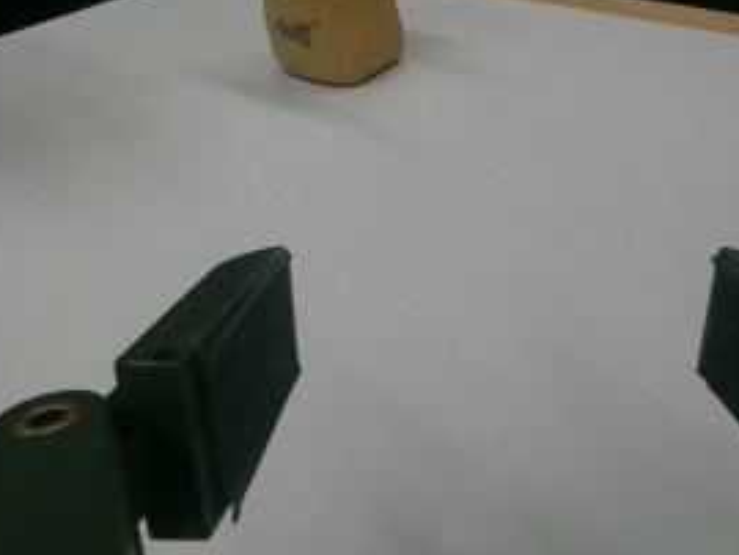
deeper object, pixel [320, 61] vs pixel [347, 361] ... pixel [320, 61]
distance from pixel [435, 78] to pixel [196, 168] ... 14.7 centimetres
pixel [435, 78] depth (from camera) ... 35.5 centimetres
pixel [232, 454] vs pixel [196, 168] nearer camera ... pixel [232, 454]
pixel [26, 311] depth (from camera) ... 24.7 centimetres
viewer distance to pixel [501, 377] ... 18.3 centimetres
